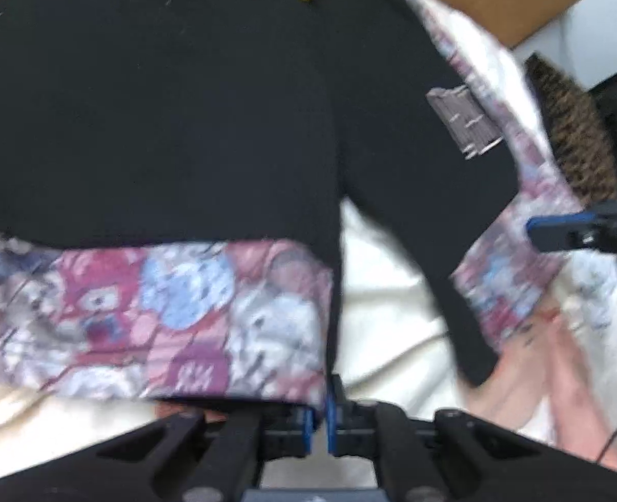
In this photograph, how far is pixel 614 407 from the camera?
1.126 ft

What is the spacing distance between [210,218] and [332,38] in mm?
198

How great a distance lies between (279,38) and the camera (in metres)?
0.24

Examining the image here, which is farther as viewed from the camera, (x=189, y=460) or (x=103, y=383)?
(x=103, y=383)

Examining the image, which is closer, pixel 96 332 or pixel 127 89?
pixel 96 332

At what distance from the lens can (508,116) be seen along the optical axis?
1.282 feet

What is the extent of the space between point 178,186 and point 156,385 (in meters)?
0.09

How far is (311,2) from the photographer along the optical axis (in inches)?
11.07

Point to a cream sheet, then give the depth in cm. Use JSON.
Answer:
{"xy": [394, 293], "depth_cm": 22.2}

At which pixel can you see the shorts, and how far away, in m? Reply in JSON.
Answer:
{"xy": [139, 103], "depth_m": 0.174}

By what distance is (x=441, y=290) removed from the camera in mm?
231

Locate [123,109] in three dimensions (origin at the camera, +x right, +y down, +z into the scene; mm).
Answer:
(-93, -74, 169)

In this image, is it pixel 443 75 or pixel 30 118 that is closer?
pixel 30 118

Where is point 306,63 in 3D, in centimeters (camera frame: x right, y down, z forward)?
(-0.2, -13.0, 24.3)

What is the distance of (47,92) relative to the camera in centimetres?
15.2

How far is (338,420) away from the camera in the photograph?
0.10 m

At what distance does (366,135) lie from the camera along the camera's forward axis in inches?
9.86

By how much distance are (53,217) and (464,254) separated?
24.8 centimetres

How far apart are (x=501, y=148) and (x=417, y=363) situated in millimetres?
257
